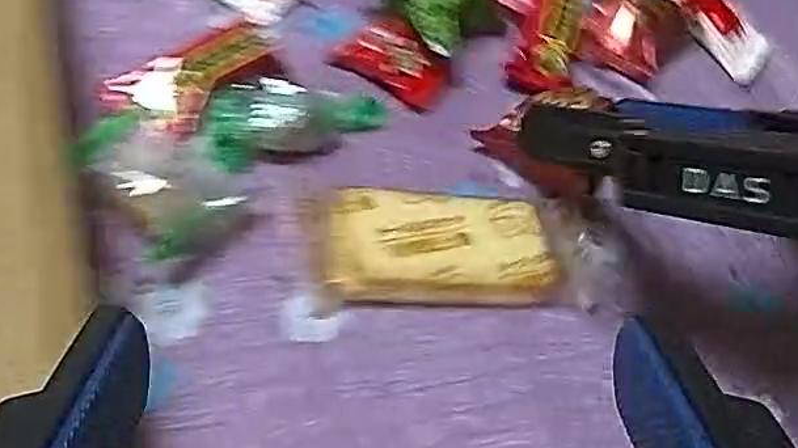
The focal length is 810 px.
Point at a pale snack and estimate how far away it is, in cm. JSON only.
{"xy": [381, 244], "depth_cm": 23.4}
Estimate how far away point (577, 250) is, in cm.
26.4
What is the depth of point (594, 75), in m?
0.332
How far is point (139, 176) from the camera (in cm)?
21.7
